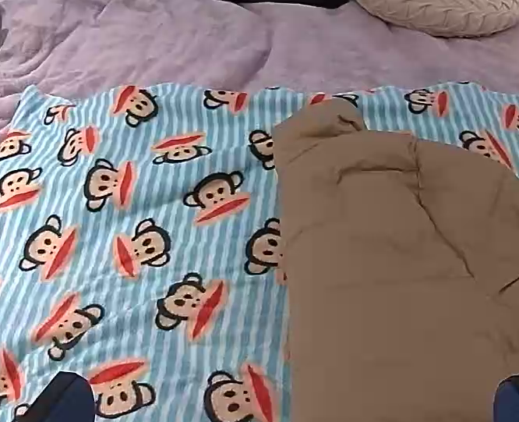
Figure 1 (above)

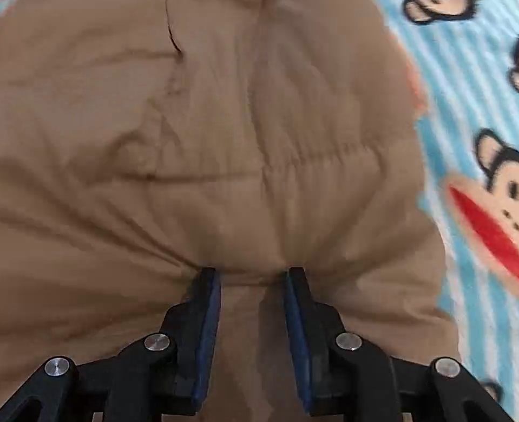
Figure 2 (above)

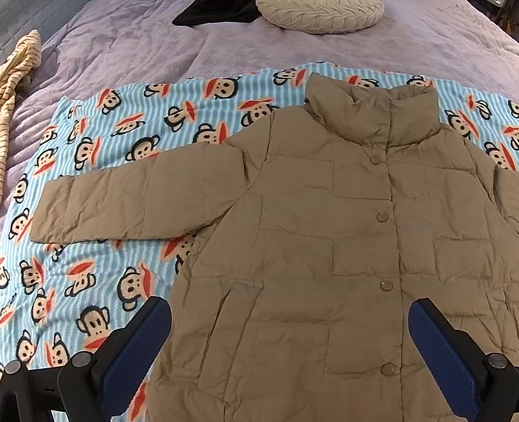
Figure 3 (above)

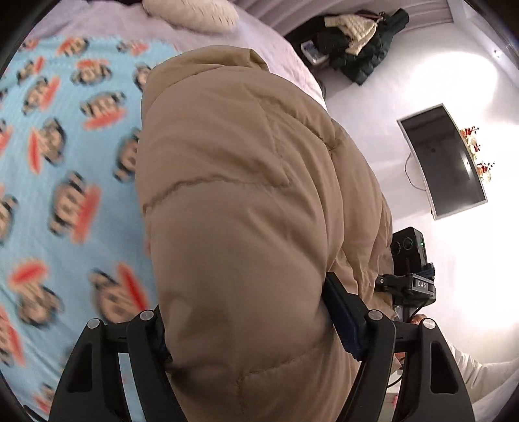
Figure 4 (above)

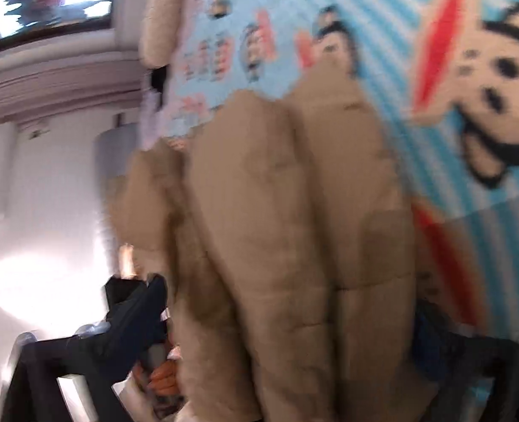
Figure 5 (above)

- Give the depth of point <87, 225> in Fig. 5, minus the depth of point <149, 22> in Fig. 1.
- 0.813 m
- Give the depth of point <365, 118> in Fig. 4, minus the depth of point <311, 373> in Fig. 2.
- 1.219 m
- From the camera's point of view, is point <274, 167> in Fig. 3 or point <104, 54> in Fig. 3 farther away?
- point <104, 54> in Fig. 3
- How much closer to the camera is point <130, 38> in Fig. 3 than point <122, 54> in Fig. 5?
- 0.810 m
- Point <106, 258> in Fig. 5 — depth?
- 1.441 m
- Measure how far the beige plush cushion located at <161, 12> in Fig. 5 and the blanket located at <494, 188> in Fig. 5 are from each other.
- 0.829 m
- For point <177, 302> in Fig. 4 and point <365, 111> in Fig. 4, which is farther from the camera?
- point <365, 111> in Fig. 4
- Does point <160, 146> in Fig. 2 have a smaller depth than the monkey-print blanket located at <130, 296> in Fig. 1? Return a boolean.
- true
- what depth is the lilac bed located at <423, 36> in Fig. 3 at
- 0.599 m
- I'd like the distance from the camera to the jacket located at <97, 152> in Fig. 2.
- 0.124 m
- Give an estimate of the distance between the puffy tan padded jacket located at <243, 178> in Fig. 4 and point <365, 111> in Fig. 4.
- 1.713 m
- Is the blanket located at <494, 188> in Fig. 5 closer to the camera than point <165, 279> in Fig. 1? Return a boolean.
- true
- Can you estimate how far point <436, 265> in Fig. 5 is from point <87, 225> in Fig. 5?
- 2.187 m
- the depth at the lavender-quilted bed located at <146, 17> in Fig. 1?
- 0.940 m
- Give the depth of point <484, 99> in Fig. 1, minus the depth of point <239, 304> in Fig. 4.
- 0.581 m
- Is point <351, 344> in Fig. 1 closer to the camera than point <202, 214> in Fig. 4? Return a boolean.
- false
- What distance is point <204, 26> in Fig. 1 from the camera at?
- 0.879 m
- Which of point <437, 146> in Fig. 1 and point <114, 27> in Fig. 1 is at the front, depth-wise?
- point <437, 146> in Fig. 1
